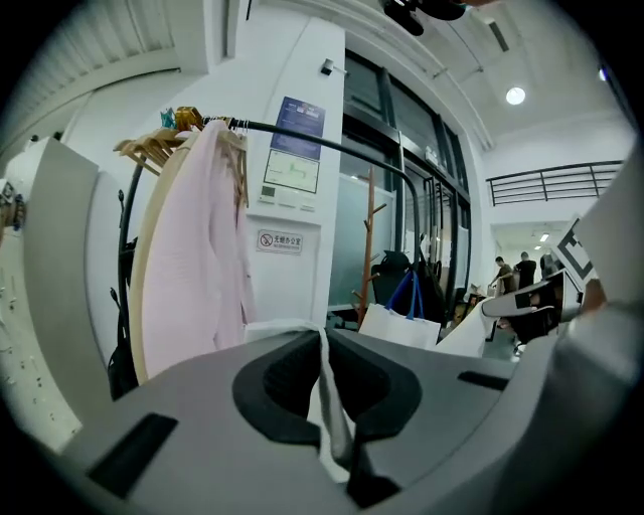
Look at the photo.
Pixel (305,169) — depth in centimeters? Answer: 80.6 cm
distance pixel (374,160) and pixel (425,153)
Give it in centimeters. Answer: 212.1 cm
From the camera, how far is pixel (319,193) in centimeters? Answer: 85.0 cm
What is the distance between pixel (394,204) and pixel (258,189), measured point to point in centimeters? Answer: 148.8 cm
